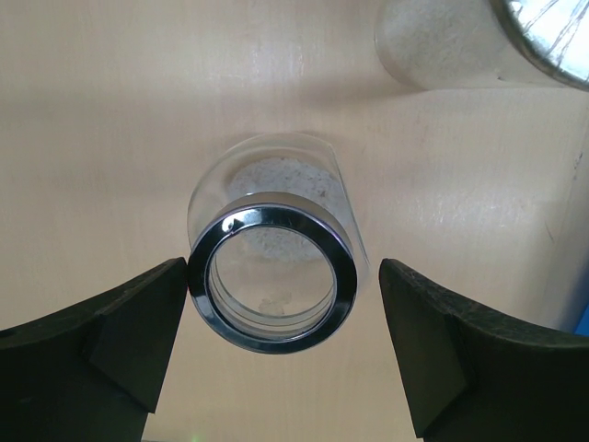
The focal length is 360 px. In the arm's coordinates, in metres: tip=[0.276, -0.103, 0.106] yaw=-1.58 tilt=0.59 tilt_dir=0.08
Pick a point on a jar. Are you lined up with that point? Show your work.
Jar: at (279, 262)
Spot straight below the gripper: (297, 206)
Offset right in the picture: about -0.014 m
Offset up in the picture: about -0.043 m
Picture right, in the arm's axes = (cos(yaw), sin(yaw)) = (cos(-1.58), sin(-1.58)) = (-0.009, -1.000)
Picture up, in the arm's axes = (-sin(yaw), cos(yaw)) = (1.000, -0.009)
Move = offset right * picture right + offset up * picture up = -0.014 * (-0.009, -1.000) + (-0.043) * (1.000, -0.009) = (-0.043, 0.014) m
Goal = tip + move = (0.276, -0.103) + (-0.043, 0.014) = (0.233, -0.089) m
Distance to move = sqrt((-0.043)^2 + 0.014^2) = 0.045 m
Lined up (within 0.02 m)? 0.045 >= 0.02, so no
